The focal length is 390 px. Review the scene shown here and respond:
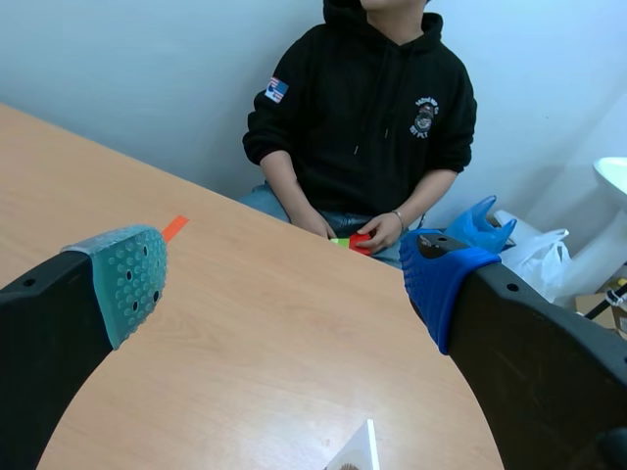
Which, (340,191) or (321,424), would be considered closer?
(321,424)

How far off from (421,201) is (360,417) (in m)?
0.644

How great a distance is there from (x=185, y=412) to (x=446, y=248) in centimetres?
39.7

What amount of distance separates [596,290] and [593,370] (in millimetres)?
2308

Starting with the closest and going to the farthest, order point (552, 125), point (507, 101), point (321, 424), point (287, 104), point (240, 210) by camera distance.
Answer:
1. point (321, 424)
2. point (240, 210)
3. point (287, 104)
4. point (507, 101)
5. point (552, 125)

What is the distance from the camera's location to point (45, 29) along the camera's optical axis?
2.831 ft

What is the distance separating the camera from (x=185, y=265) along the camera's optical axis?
0.552m

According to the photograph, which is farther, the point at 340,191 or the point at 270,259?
the point at 340,191

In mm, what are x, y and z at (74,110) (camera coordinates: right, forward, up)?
(-641, 992, 323)

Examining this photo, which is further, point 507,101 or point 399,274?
point 507,101

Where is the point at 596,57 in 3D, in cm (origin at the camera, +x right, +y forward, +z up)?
(110.4, 150.9, 70.3)

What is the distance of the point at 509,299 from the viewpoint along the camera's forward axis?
0.263ft

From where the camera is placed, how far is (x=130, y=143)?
3.558 feet

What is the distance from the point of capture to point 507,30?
1334 millimetres

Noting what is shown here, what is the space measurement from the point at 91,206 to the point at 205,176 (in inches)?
25.37

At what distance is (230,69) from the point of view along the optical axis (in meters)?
1.003

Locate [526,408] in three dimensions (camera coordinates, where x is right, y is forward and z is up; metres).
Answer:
(0.042, 0.077, -0.036)

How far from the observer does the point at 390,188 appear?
95.3cm

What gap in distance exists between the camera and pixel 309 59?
870 millimetres

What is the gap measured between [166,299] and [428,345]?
1.258ft

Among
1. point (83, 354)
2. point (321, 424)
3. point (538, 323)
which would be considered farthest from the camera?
point (321, 424)

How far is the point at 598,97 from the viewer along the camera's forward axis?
5.422 feet
